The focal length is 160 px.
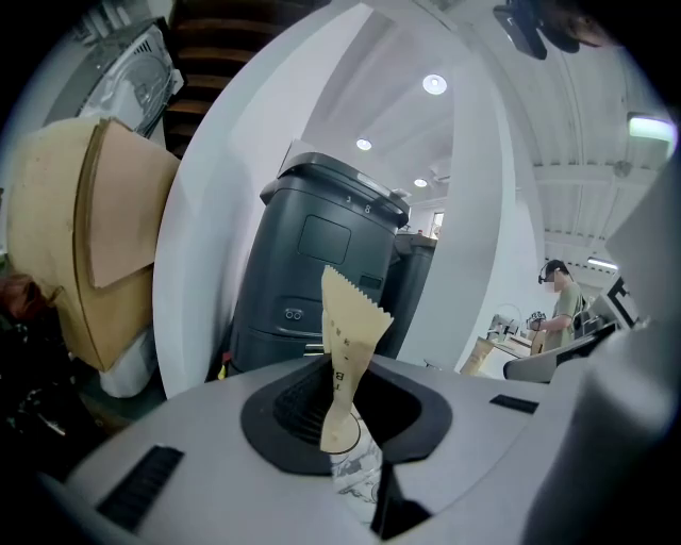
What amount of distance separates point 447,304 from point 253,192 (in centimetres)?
102.9

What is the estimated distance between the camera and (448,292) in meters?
0.510

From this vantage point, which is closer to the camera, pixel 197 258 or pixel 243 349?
pixel 197 258

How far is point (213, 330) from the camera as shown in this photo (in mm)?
597

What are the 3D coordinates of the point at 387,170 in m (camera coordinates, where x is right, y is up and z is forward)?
(1.767, 3.819, 5.217)

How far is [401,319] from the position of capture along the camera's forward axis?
34.02 inches

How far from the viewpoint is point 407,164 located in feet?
15.862

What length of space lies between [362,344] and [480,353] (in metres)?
0.401

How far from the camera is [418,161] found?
455.2 cm

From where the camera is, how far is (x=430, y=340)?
0.526m

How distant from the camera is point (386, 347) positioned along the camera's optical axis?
86.4 centimetres

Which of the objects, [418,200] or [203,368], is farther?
[418,200]

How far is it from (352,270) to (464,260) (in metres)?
0.395

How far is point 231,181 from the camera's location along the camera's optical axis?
1.314 feet

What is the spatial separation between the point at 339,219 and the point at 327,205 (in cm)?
5.9

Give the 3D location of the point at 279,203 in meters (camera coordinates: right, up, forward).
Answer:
(-0.184, 0.214, 0.449)

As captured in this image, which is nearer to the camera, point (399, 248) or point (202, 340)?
point (202, 340)
